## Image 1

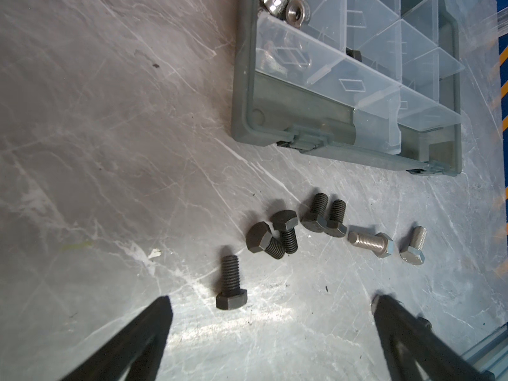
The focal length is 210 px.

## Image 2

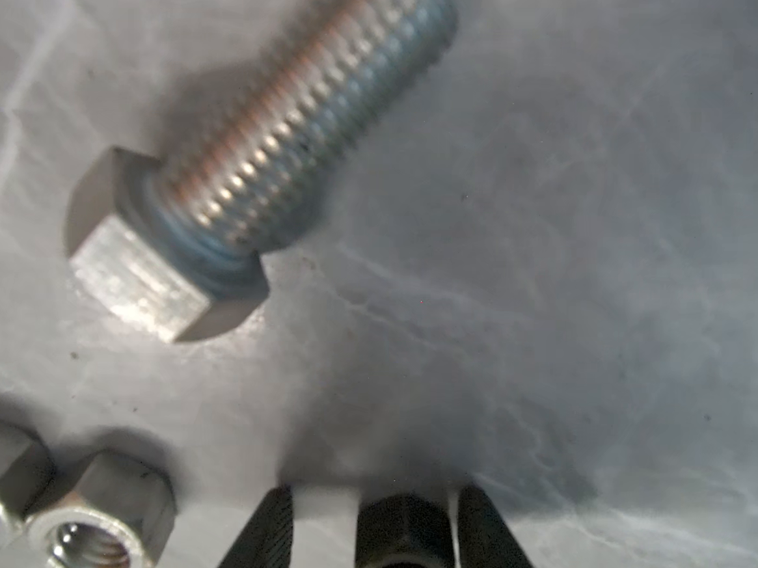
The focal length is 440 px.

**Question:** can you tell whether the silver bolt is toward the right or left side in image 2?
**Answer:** left

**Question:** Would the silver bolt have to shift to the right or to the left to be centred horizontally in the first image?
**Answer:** left

